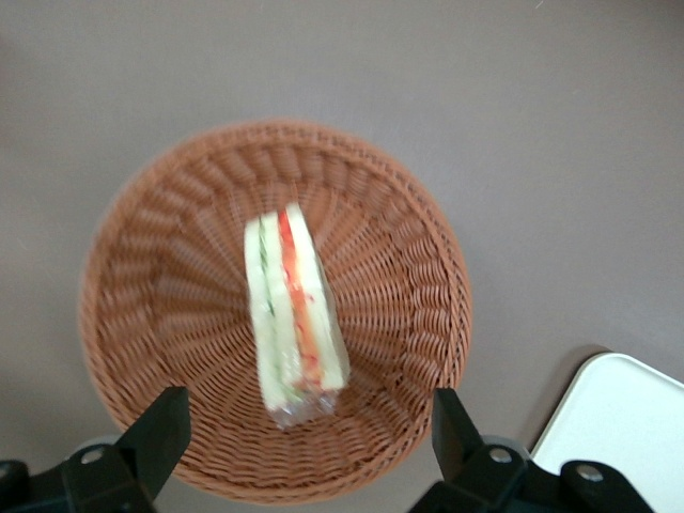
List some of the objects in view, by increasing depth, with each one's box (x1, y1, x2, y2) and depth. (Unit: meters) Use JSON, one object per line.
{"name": "wrapped sandwich", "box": [245, 204, 349, 429], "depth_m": 0.249}
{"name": "brown wicker basket", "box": [80, 121, 471, 504], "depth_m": 0.349}
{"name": "white plastic tray", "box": [532, 354, 684, 513], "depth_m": 0.377}

